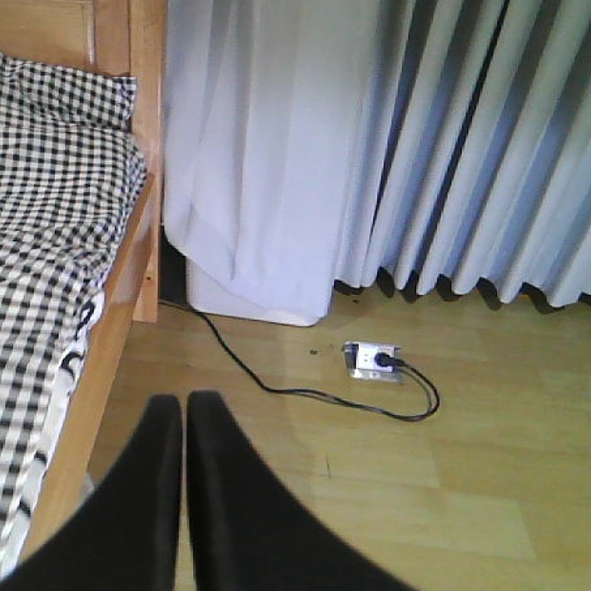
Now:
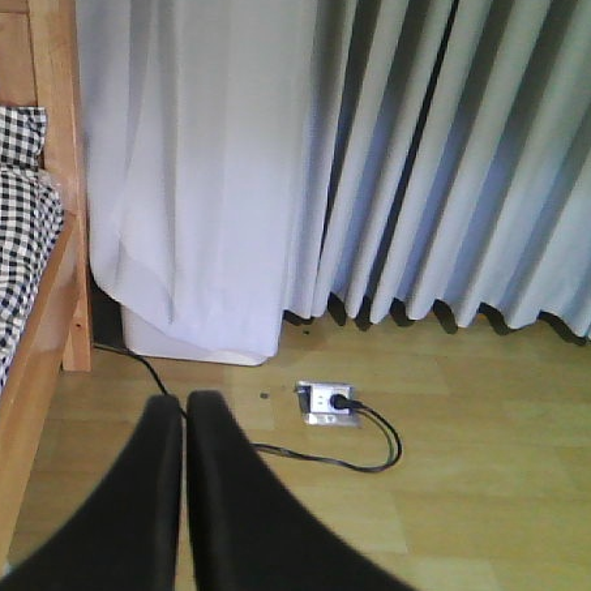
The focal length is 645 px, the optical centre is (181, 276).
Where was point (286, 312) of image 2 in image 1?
[337, 281]
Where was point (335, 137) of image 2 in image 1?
[392, 116]
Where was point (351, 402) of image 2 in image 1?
[395, 360]
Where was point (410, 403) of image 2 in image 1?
[450, 367]
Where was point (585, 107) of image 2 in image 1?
out of view
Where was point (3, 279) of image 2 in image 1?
[102, 212]
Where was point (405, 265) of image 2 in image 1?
[452, 240]
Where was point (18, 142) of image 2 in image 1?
[112, 107]
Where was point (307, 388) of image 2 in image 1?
[354, 346]
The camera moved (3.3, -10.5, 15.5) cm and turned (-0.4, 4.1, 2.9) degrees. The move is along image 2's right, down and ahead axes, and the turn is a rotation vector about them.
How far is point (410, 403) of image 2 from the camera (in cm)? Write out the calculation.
Match in image 1: (450, 367)
Lens distortion: small
Without the rotation = (450, 367) rotated by (0.4, -4.1, -2.9) degrees = (401, 348)
Shift in y = 348 - 403 = -55 px
Pixels from centre = 348 - 276 = 72 px
Depth = (focal length * move down - pixels from centre * move ahead) / shift = (645 * (-10.5) - 72 * 15.5) / (-55) = (-6772.5 - 1116) / (-55) = -7888.5 / (-55) = 143.4 cm
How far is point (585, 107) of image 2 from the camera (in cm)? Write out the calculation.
Match in image 1: out of view, so can't triangulate
Estimated depth ≈ 132.1 cm
